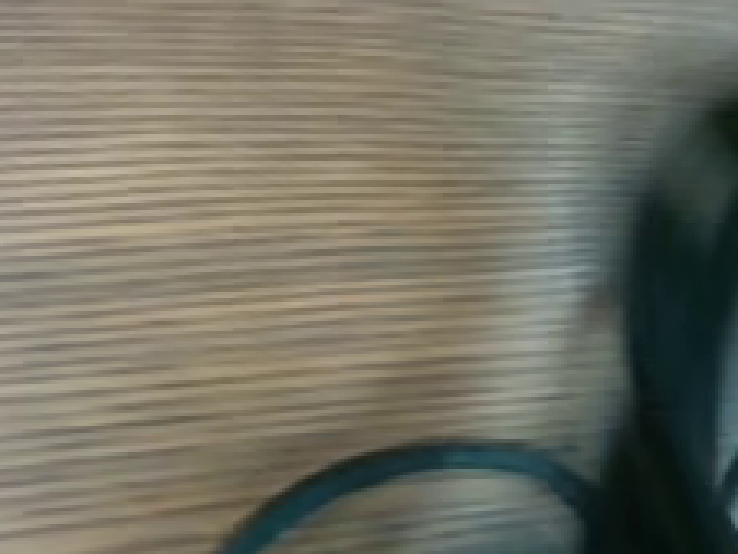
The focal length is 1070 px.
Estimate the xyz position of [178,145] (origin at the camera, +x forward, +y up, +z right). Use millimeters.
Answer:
(183, 21, -30)

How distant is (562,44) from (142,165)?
0.08m

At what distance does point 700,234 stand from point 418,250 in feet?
0.20

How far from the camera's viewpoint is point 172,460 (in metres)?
0.18

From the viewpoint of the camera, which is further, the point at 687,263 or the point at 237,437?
the point at 687,263

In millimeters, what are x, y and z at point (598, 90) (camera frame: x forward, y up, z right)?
(202, 35, 44)

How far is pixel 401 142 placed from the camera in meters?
0.19

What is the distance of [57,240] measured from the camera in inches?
7.03

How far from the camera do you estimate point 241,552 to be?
18.8cm

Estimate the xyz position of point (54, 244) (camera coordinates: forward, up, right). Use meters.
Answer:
(0.178, 0.005, -0.048)

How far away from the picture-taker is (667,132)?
206 mm

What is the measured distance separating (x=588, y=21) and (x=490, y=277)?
0.05 metres

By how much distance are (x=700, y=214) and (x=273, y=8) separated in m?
0.09

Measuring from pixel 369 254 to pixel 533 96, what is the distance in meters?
0.04

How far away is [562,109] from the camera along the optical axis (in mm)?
200

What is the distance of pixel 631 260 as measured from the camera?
0.21 meters

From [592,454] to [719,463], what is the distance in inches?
1.22

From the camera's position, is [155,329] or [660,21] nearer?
[155,329]

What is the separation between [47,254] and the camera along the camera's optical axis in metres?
0.18

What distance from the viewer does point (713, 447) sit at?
8.38 inches
